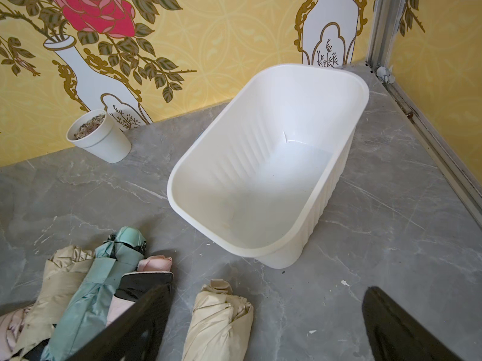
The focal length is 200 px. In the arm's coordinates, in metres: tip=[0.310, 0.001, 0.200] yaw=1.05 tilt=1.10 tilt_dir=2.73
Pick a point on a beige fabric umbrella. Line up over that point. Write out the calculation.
Beige fabric umbrella: at (223, 315)
Going straight down, the gripper lands at: (295, 323)
Offset right in the image ~ -0.075 m
Offset up in the image ~ 0.004 m
Image right, in the arm's axes = (cos(yaw), sin(yaw)) = (cos(1.05), sin(1.05)) = (0.498, 0.867)
Image up, in the arm's axes = (-sin(yaw), cos(yaw)) = (-0.867, 0.498)
Move = offset right * image right + offset up * image up = -0.075 * (0.498, 0.867) + 0.004 * (-0.867, 0.498) = (-0.041, -0.063) m
Target = tip + move = (0.310, 0.001) + (-0.041, -0.063) = (0.269, -0.062) m
Distance to move = sqrt((-0.041)**2 + (-0.063)**2) = 0.075 m
Lined up to begin with (within 0.02 m)? 0.075 >= 0.02, so no
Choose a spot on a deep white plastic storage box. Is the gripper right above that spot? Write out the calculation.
Deep white plastic storage box: at (255, 177)
Going straight down, the gripper lands at: (295, 323)
Offset right in the image ~ -0.052 m
Offset up in the image ~ 0.208 m
Image right, in the arm's axes = (cos(yaw), sin(yaw)) = (cos(1.05), sin(1.05)) = (0.498, 0.867)
Image up, in the arm's axes = (-sin(yaw), cos(yaw)) = (-0.867, 0.498)
Move = offset right * image right + offset up * image up = -0.052 * (0.498, 0.867) + 0.208 * (-0.867, 0.498) = (-0.206, 0.058) m
Target = tip + move = (0.310, 0.001) + (-0.206, 0.058) = (0.104, 0.059) m
Distance to move = sqrt((-0.206)**2 + 0.058**2) = 0.214 m
Lined up (within 0.02 m)? 0.214 >= 0.02, so no
